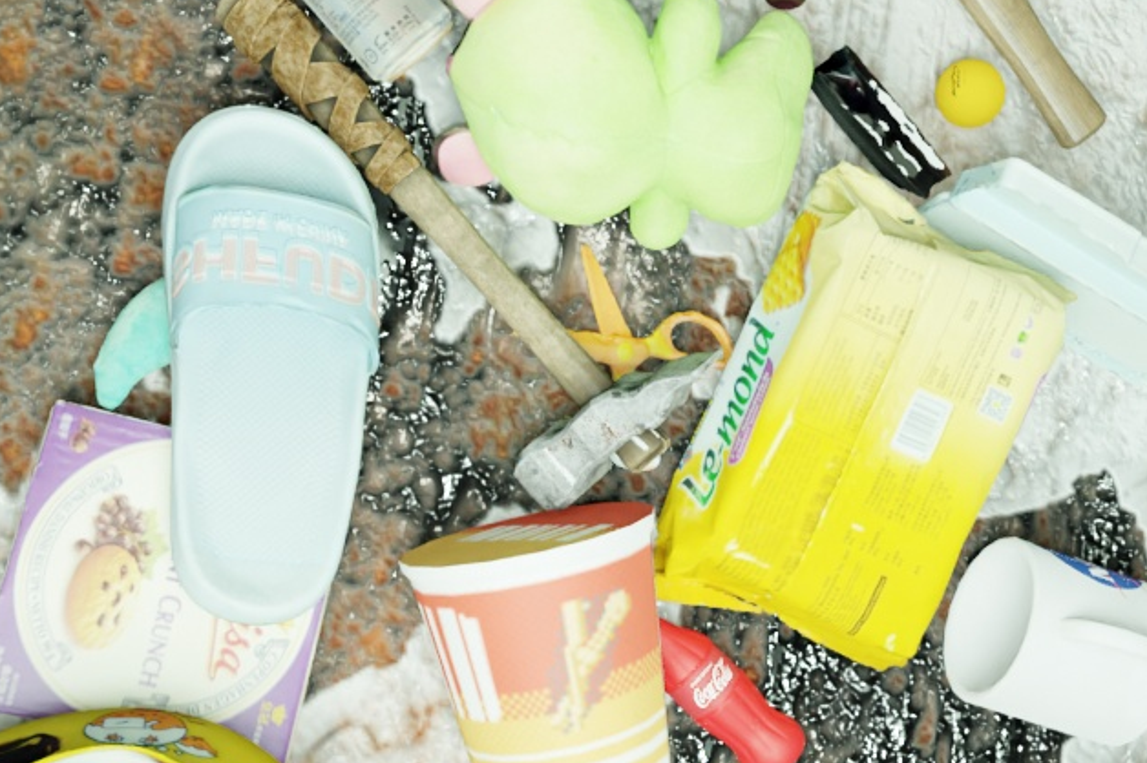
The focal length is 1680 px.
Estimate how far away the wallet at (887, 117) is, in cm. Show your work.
Opposite edges: (820, 63), (930, 193)
Actual span ≈ 9.2 cm
Span in the image = √((930 − 820)² + (193 − 63)²) = 170 px
Distance from the camera = focal length × actual span ÷ span in the image = 1680 × 9.2 ÷ 170 = 90.9 cm
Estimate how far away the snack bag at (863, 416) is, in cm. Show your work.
Opposite edges: (886, 182), (687, 605)
Actual span ≈ 24.5 cm
Span in the image = √((886 − 687)² + (605 − 182)²) = 467 px
Distance from the camera = focal length × actual span ÷ span in the image = 1680 × 24.5 ÷ 467 = 88.1 cm
